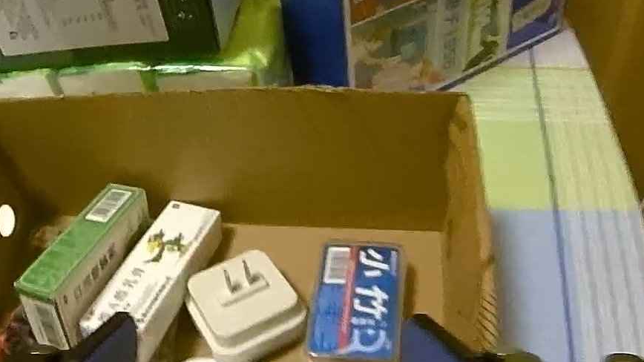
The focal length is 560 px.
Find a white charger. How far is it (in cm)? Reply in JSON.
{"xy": [246, 304], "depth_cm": 32.6}
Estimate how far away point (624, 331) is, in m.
0.310
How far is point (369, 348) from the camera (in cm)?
30.2
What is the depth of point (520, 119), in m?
0.443
